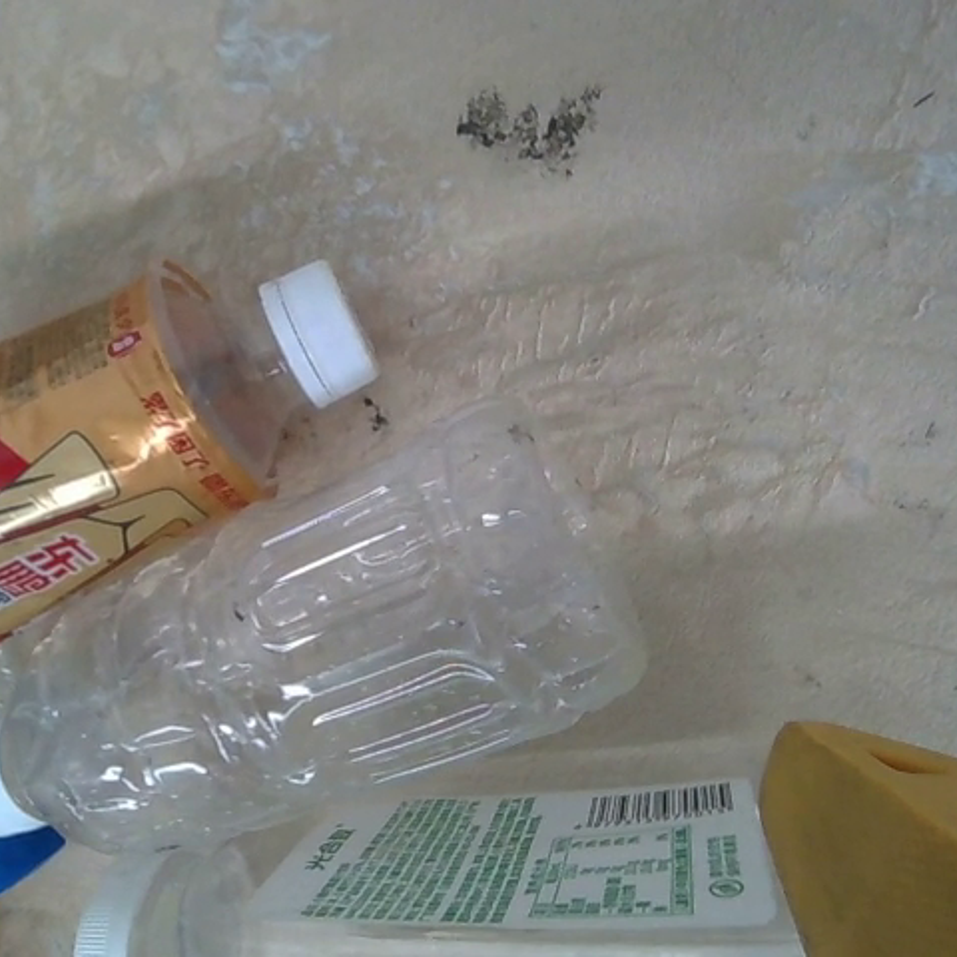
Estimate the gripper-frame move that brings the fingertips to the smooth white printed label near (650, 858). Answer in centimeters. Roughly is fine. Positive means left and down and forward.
-5, +5, +3
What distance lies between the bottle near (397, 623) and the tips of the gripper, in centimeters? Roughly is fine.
4
